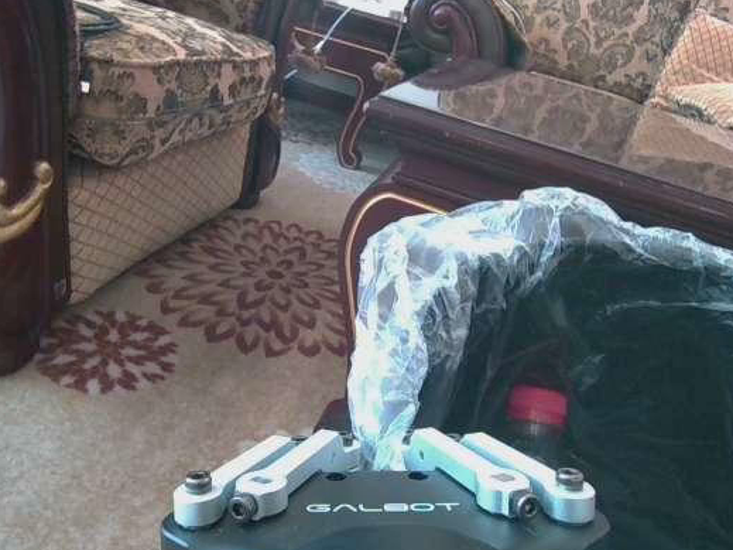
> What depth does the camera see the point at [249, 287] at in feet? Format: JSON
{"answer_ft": 3.8}
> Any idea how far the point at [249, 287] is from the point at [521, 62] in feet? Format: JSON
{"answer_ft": 3.7}
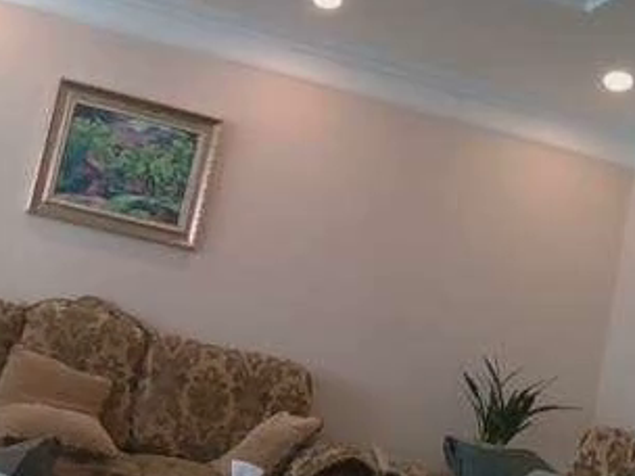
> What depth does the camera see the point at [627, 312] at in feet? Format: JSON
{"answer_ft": 14.1}
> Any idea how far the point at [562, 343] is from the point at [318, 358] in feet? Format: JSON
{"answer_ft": 4.2}
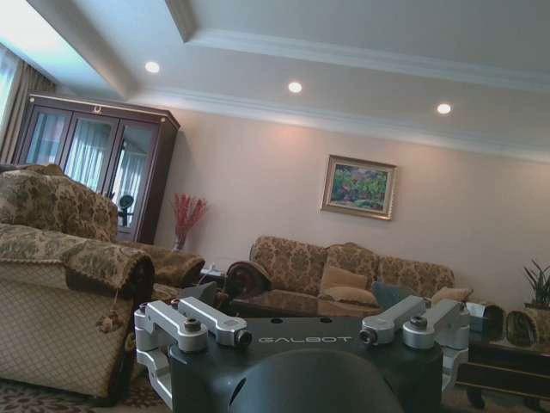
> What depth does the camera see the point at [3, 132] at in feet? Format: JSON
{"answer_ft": 11.3}
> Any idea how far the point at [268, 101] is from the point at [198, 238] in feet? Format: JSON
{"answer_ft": 5.8}
